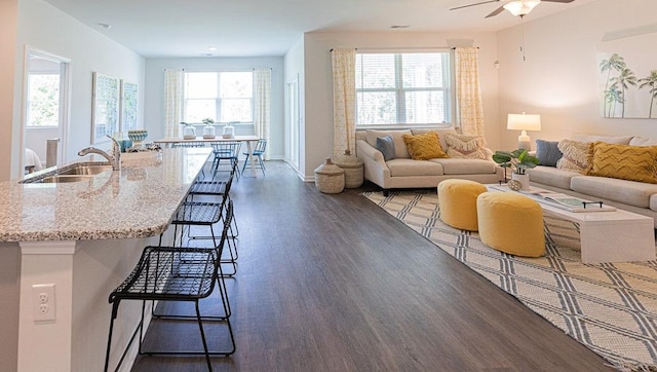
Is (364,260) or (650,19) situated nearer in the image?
(364,260)

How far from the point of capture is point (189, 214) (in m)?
2.84

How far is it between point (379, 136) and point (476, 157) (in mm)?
1632

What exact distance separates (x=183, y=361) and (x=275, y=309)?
629 millimetres

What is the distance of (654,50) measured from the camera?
4.33m

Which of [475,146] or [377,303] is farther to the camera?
[475,146]

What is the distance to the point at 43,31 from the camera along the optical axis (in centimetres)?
499

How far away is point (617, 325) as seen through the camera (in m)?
2.02

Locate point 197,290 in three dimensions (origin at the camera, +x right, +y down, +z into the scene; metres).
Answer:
(-0.51, 0.41, 1.45)

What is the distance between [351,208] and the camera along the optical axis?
5078mm

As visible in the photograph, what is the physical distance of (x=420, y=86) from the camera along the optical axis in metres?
7.01

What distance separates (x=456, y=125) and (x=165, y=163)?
5.59 m

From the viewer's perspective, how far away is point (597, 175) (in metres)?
4.30

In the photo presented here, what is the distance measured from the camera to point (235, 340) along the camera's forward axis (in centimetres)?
194

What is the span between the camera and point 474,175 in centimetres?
575

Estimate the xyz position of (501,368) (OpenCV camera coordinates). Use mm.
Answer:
(777, 819, 1675)

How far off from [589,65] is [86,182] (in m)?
6.14

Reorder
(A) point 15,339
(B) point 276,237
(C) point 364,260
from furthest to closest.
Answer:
(B) point 276,237
(C) point 364,260
(A) point 15,339

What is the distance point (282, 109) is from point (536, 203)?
26.2ft

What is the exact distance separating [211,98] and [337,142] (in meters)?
4.92

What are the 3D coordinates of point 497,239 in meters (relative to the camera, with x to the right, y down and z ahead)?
(1.43, 0.46, 3.17)

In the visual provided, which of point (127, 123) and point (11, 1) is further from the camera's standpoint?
point (127, 123)

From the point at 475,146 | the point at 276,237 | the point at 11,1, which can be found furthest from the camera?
the point at 475,146
